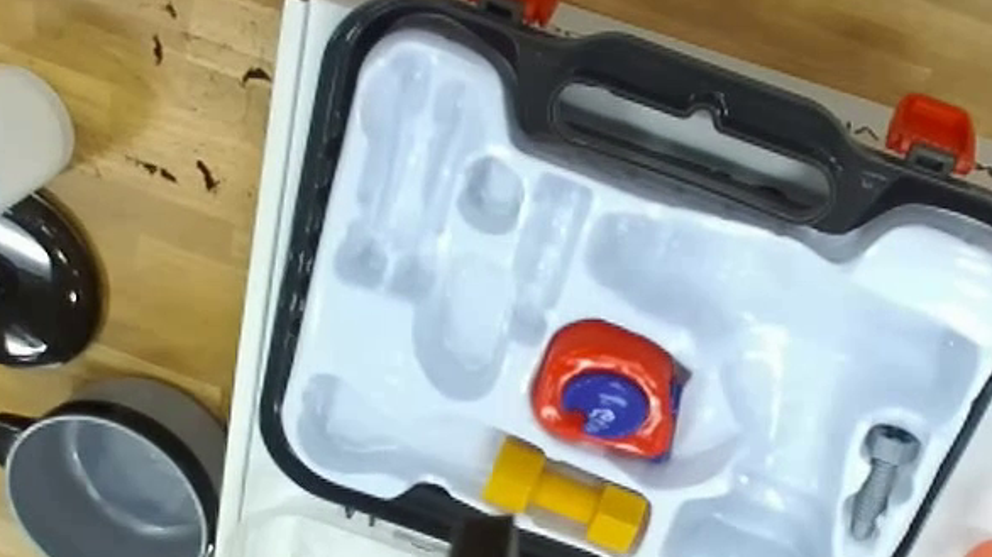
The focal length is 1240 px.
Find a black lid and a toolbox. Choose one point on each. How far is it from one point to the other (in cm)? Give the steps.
Black lid: pixel (7, 283), depth ≈ 72.1 cm
Toolbox: pixel (654, 308), depth ≈ 49.1 cm
Difference in the image plane ≈ 37.2 cm
Depth difference = 72.1 - 49.1 = 23.0 cm
Distance = √(difference in the image plane² + depth difference²) = √(37.2² + 23.0²) = 43.7 cm
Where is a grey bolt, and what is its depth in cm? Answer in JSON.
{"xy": [887, 449], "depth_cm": 49.0}
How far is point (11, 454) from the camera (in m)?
0.725
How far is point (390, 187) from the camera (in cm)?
48.9
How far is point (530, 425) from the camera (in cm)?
52.6
